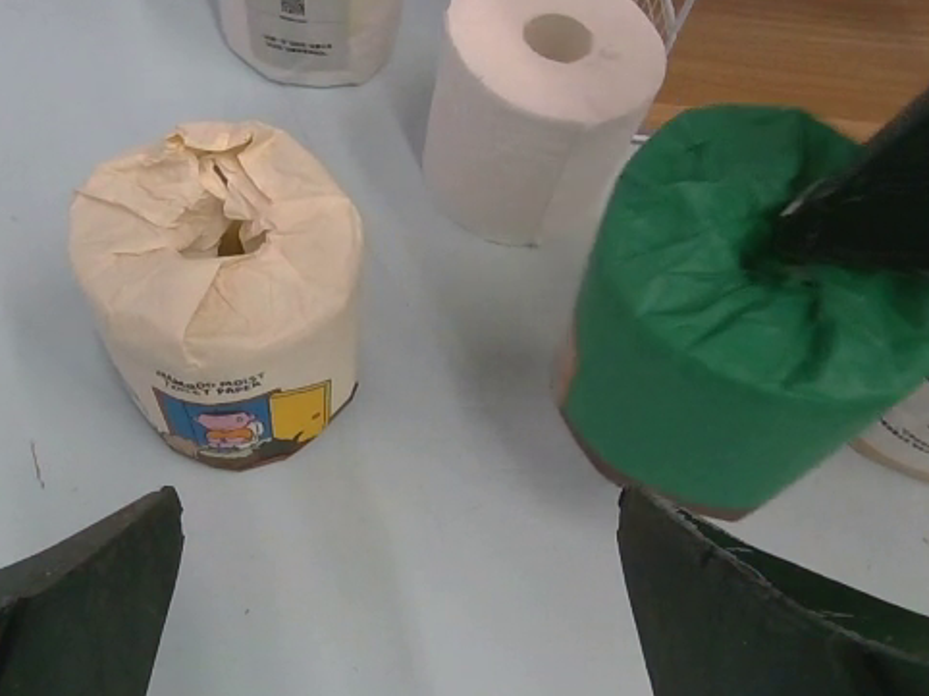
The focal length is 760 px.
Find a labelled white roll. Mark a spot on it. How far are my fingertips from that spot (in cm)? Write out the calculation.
Where the fingertips would meet: at (396, 502), depth ≈ 14.9 cm
Labelled white roll: at (311, 12), depth ≈ 41.9 cm
Ahead = object depth − fingertip depth = 41.9 − 14.9 = 27.0 cm
Right of the fingertips ≈ -5.1 cm
Down from the fingertips ≈ -24.2 cm
Distance = √(ahead² + right² + down²) = √(27.0² + (-5.1)² + (-24.2)²) = 36.6 cm
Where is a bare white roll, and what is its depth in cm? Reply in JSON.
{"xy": [550, 74], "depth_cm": 36.1}
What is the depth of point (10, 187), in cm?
41.4
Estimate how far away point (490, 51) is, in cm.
36.1
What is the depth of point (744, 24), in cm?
53.1
